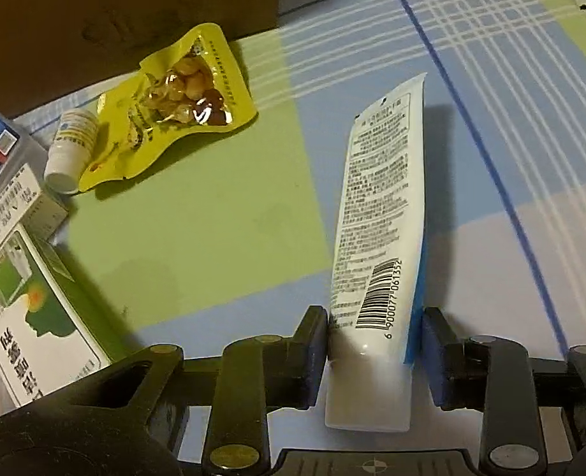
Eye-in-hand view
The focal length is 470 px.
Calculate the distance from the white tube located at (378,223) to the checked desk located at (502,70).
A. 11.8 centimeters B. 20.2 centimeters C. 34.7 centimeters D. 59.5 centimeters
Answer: A.
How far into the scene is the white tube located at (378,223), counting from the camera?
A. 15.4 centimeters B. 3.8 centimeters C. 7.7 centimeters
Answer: A.
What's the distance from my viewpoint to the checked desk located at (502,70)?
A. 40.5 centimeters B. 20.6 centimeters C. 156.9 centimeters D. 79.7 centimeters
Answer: B.
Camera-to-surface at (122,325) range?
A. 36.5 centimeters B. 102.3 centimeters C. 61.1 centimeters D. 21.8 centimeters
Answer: D.
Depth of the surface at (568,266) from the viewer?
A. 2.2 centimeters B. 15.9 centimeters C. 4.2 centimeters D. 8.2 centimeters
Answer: B.
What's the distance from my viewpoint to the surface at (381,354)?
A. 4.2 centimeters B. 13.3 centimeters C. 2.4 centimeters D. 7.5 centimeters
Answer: B.
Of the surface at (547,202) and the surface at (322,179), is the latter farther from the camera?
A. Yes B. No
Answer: A.
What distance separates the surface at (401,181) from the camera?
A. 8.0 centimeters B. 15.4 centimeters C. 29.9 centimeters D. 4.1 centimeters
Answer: B.
